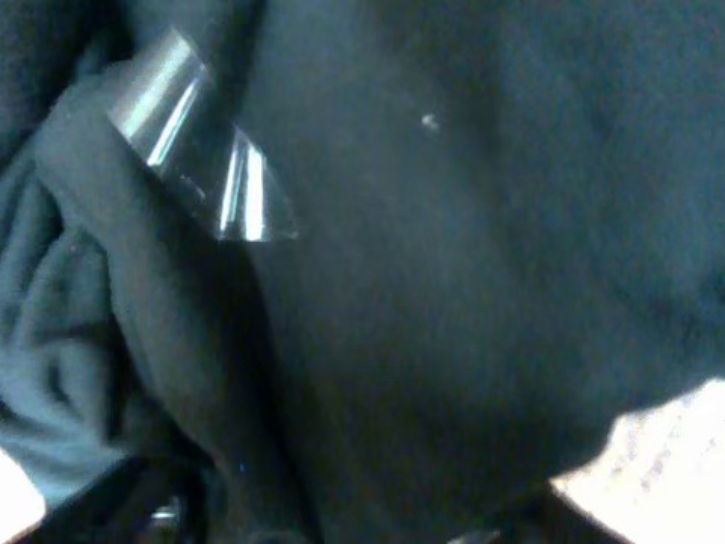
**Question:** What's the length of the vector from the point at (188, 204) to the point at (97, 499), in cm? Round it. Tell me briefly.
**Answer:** The distance separating the point at (188, 204) and the point at (97, 499) is roughly 4 cm.

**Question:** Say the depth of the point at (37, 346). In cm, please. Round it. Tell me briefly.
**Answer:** Measured from the camera, the point at (37, 346) is 7 cm away.

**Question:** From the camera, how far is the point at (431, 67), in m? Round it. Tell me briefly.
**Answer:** In this image, the depth of the point at (431, 67) is roughly 0.07 m.

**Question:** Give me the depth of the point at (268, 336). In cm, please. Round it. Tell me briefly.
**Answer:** The point at (268, 336) has a depth from the camera of 8 cm.

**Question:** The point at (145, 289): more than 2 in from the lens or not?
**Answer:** Yes

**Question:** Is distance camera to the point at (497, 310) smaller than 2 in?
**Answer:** No

